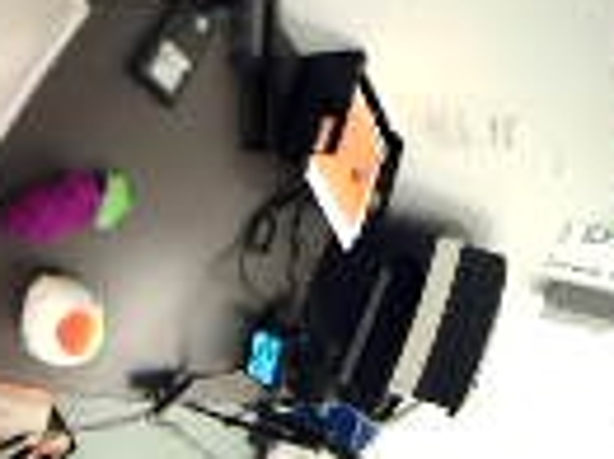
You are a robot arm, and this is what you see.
Quick one: depth of the point at 21,306?
A: 16 centimeters B: 31 centimeters C: 22 centimeters
B

Quick one: depth of the point at 152,381?
A: 110 centimeters B: 54 centimeters
B

Quick one: depth of the point at 11,283?
A: 52 centimeters B: 30 centimeters
B

Quick one: depth of the point at 147,133?
A: 19 centimeters B: 42 centimeters C: 12 centimeters D: 28 centimeters
B

Quick one: depth of the point at 264,213?
A: 66 centimeters B: 107 centimeters C: 173 centimeters
A

Quick one: depth of the point at 138,250?
A: 67 centimeters B: 30 centimeters C: 45 centimeters
C

